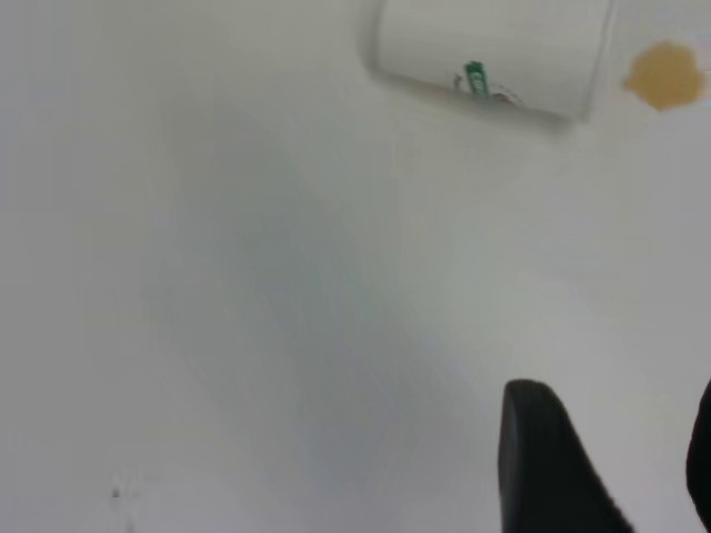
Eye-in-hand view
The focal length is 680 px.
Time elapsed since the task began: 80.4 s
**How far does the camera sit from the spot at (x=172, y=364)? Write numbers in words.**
seventeen inches

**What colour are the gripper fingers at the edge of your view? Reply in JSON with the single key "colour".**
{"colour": "black"}

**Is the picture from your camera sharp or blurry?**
Somewhat blurry

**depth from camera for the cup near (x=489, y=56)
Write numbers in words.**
sixteen inches

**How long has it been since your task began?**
80.4 seconds

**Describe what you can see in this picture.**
A white cup-like object with a small green mark lies at the top of a pale surface beside a yellowish-orange patch, with black gripper fingers at the lower right.

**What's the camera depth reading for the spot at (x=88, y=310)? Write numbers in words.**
seventeen inches

